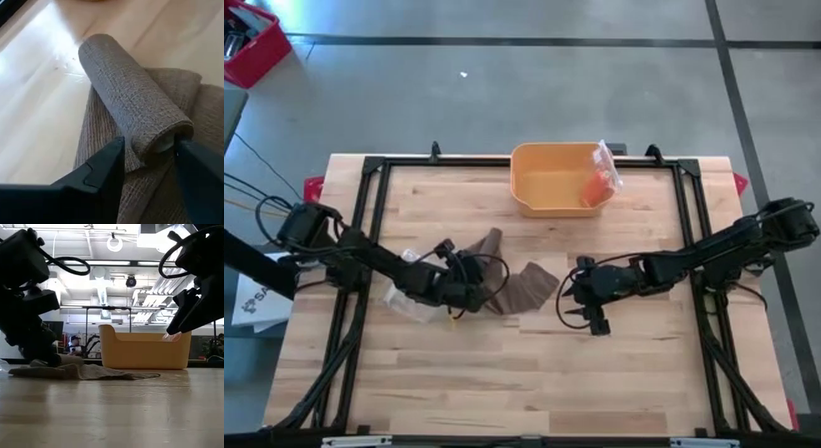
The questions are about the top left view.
Tell me the end-effector-frame translation to the bandage located at (133, 96). Give it in cm. Answer in JSON. Count right and up and forward as positive.
=> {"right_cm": -0.7, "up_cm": 2.1, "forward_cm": 1.9}
